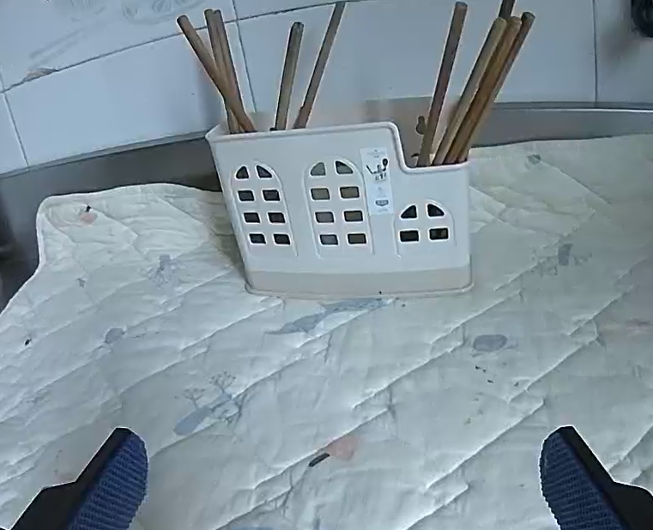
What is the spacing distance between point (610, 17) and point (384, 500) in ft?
1.43

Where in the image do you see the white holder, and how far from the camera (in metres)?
(341, 216), 0.392 metres

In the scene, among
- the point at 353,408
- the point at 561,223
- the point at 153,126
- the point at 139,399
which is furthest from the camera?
the point at 153,126

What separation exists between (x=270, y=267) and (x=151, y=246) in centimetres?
18.9

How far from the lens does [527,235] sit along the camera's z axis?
1.503 ft

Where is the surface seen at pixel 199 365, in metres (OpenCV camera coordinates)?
(-0.095, 0.074, 0.381)

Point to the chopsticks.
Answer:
[478,84]

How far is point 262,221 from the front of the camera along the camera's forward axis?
1.365 feet

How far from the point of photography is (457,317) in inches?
14.95

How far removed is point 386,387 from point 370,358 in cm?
3.1

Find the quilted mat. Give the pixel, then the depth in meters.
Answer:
(427, 436), 0.289 meters

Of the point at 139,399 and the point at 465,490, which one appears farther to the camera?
the point at 139,399

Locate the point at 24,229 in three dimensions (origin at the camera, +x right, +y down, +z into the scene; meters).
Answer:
(-0.414, -0.053, 0.641)

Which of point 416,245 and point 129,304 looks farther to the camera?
point 129,304

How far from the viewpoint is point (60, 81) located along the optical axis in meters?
0.53

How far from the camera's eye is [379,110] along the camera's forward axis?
1.324ft

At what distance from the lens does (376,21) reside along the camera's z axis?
44.3 centimetres

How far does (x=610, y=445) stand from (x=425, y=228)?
0.666 ft

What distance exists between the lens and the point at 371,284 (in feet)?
1.37

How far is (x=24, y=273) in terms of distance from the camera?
0.62 m
